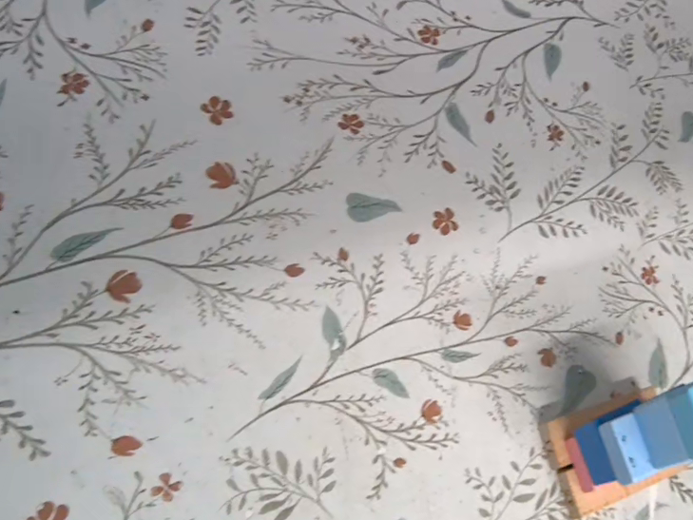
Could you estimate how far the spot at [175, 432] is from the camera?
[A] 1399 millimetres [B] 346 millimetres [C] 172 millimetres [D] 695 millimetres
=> [B]
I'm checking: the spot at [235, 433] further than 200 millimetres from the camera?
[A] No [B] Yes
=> [B]
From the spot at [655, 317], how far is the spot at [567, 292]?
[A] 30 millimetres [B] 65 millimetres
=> [B]
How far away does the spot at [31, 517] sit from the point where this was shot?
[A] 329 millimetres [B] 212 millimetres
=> [A]
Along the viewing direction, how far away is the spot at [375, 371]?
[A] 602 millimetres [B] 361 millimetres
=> [B]
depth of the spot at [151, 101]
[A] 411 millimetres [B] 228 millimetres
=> [A]
